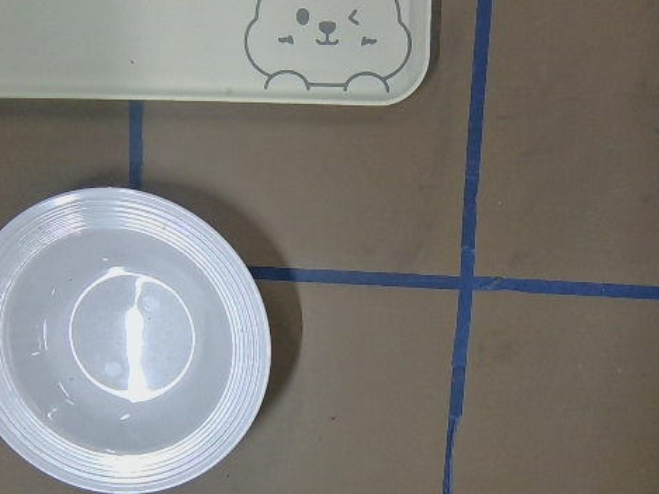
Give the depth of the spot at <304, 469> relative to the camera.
approx. 50 centimetres
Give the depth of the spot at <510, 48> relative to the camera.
approx. 45 centimetres
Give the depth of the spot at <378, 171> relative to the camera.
approx. 47 centimetres
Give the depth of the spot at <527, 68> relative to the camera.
approx. 45 centimetres
